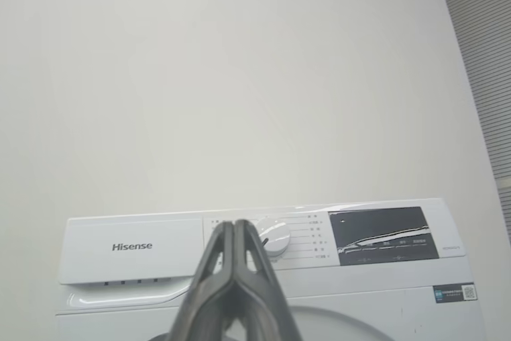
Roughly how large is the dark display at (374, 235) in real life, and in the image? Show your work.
True size ≈ 15.2 cm
Opposite edges: (335, 238), (430, 232)
Apparent size = √((430 − 335)² + (238 − 232)²) = 95 px
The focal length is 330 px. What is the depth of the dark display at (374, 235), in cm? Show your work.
Distance = focal length × true size ÷ apparent size = 330 × 15.2 ÷ 95 = 52.8 cm
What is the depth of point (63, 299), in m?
0.436
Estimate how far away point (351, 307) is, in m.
0.463
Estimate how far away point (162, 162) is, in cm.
112.5
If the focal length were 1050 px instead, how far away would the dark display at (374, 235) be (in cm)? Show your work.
Distance = focal length × true size ÷ apparent size = 1050 × 15.2 ÷ 95 = 168.0 cm
